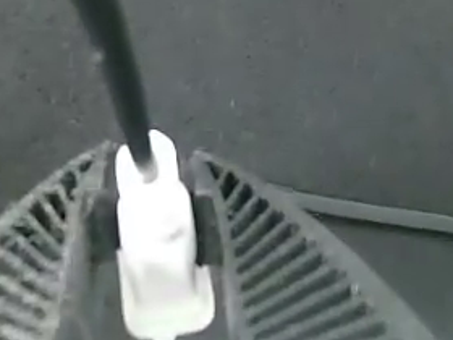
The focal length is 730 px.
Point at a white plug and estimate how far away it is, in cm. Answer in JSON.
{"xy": [167, 290], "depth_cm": 12.3}
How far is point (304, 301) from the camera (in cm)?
9.2
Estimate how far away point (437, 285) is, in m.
0.20
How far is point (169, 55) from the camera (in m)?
0.23
